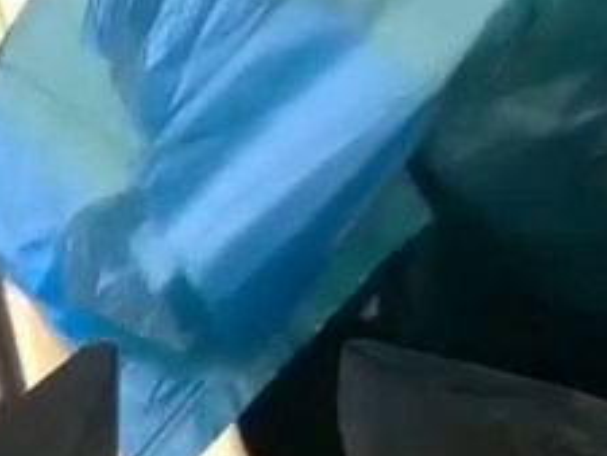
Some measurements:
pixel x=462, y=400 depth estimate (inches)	3
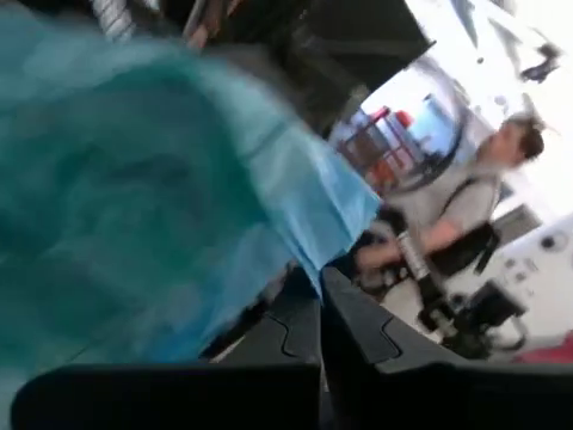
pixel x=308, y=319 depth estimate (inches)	3
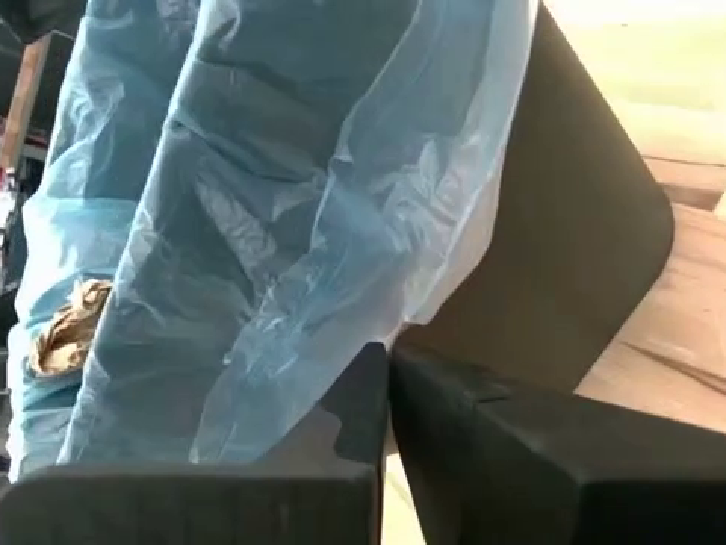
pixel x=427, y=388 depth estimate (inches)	3
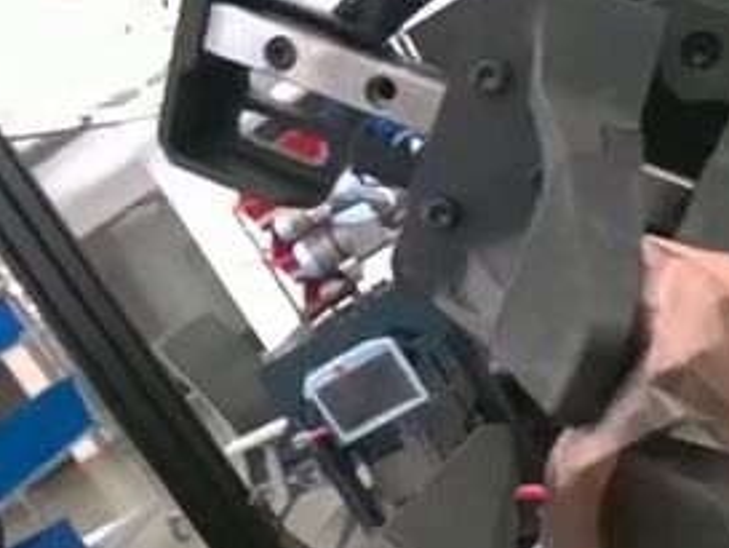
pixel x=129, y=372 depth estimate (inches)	23
